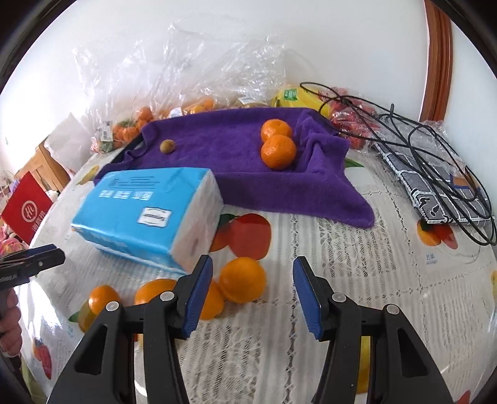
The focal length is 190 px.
<question>What does the small orange at pixel (x=242, y=278) measure across? No need to be exact.</question>
<answer>33 millimetres</answer>
<question>From this vantage point, how far off is the small orange at pixel (x=242, y=278)? No need to be exact.</question>
<answer>124 millimetres</answer>
<question>I need to know which of the blue tissue pack at pixel (x=156, y=216) and the smaller orange at pixel (x=273, y=126) is farther from the camera.</question>
<answer>the smaller orange</answer>
<question>Find the depth of the purple towel at pixel (x=223, y=142). No need to be exact.</question>
<answer>298 millimetres</answer>
